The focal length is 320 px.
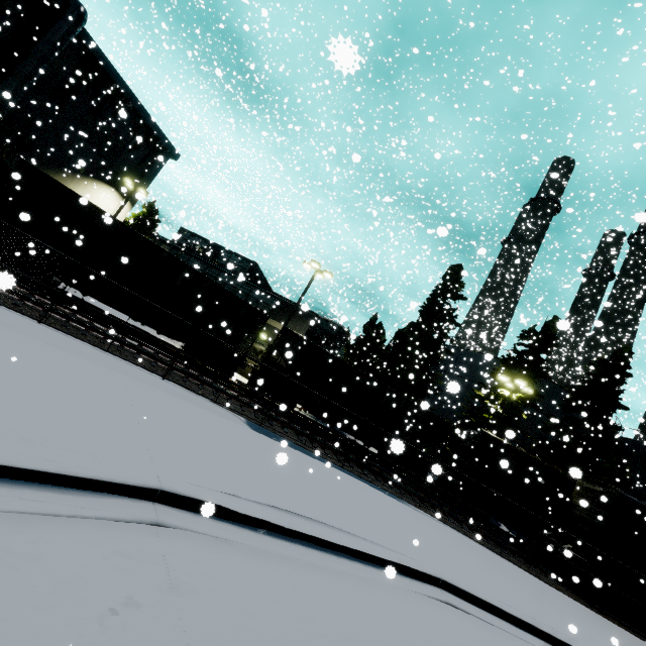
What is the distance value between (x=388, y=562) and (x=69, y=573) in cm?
592

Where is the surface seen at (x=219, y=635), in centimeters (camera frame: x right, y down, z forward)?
(-101, 306, 317)

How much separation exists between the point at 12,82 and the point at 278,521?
1165 inches

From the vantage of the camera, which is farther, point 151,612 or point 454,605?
point 454,605

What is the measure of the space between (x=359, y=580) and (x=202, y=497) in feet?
10.6

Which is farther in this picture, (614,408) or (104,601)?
(614,408)

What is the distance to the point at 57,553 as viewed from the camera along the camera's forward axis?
3.04 meters

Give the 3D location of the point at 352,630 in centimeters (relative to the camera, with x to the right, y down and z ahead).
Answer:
(40, 410, 430)

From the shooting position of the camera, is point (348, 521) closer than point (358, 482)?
Yes

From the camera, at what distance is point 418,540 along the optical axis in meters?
8.98

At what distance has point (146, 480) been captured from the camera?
4438 mm

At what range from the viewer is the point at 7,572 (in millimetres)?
2652

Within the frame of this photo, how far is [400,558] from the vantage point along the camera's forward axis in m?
6.79

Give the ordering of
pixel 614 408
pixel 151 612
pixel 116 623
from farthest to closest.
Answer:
pixel 614 408 > pixel 151 612 > pixel 116 623

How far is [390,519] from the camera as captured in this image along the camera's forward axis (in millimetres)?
9469

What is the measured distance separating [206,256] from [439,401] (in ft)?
95.4

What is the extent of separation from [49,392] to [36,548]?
3.27 metres

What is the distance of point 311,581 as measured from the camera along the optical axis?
4.84 metres

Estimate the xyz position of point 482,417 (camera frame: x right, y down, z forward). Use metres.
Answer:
(12.62, 7.45, 25.48)

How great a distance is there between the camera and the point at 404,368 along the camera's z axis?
102ft

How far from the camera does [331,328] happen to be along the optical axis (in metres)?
34.8

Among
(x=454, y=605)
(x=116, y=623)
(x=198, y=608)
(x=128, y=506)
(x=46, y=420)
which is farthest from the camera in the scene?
(x=454, y=605)

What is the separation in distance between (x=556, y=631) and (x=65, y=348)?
1442 cm
